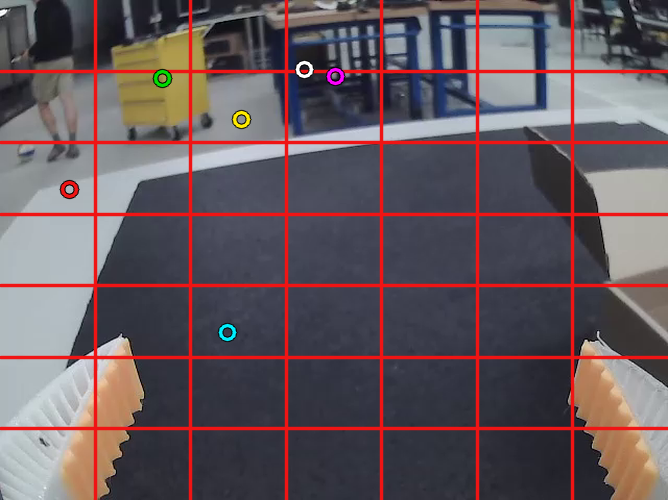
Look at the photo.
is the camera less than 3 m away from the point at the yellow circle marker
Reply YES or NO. NO
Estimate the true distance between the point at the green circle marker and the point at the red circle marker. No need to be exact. Approximately 3.8 m.
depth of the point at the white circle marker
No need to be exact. Depth: 5.0 m.
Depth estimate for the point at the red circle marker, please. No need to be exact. About 1.0 m.
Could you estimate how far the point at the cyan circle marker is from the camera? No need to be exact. The point at the cyan circle marker sits about 0.5 m away.
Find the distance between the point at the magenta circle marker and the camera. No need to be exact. Looks like 5.0 m.
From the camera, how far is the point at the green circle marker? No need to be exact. Its depth is about 4.4 m.
